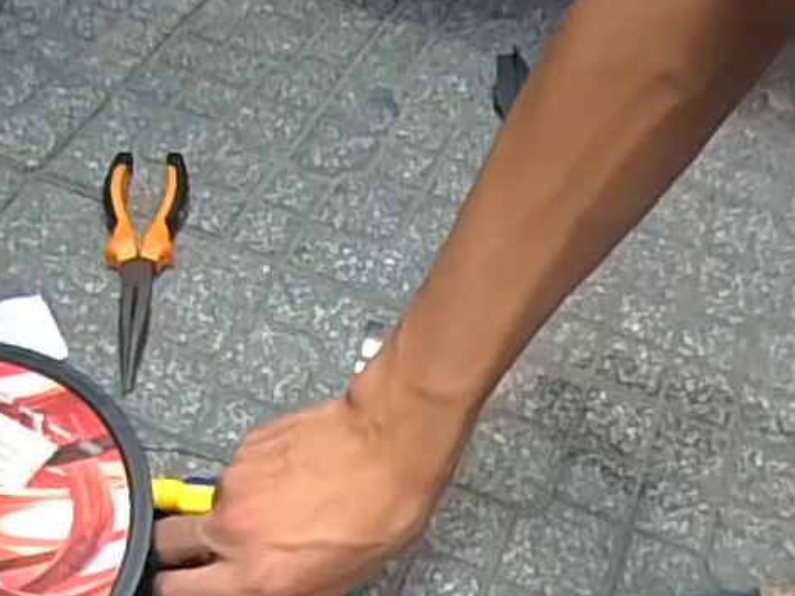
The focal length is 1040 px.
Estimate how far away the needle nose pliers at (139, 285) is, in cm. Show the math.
Edge pixels: (127, 151), (127, 394)
Physical span across the view ≈ 15.9 cm
Apparent span = 394 - 151 = 243 px
Depth = focal length * physical span / apparent span = 1040 * 15.9 / 243 = 68.0 cm
